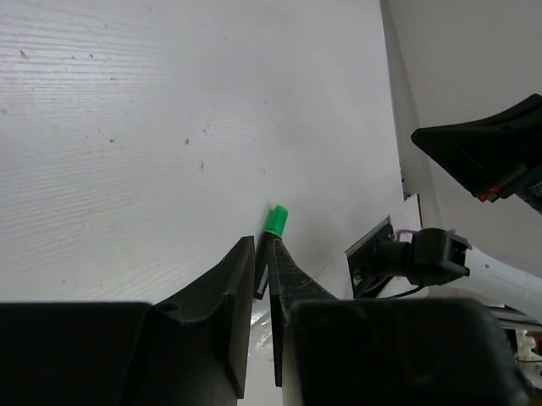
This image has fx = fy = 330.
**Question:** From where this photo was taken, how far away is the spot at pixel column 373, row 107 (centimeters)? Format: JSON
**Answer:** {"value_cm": 64.6}

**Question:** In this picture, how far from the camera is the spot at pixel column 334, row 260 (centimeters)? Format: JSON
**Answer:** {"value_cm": 51.0}

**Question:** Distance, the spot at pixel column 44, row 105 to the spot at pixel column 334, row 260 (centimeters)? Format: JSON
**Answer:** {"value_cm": 41.0}

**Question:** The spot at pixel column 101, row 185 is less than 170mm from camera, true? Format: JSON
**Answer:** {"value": false}

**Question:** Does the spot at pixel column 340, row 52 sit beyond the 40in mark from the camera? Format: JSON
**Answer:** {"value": false}

